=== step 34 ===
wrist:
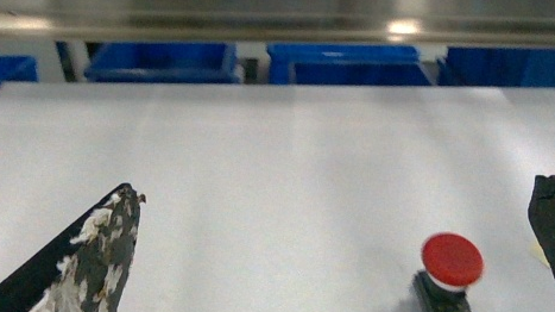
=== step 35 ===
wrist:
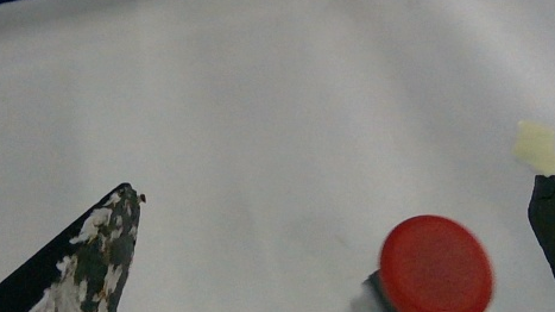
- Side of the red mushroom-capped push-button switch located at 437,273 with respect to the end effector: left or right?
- right
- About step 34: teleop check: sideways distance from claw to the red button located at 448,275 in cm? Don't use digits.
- right eight centimetres
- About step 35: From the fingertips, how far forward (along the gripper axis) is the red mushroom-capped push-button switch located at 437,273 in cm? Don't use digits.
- three centimetres
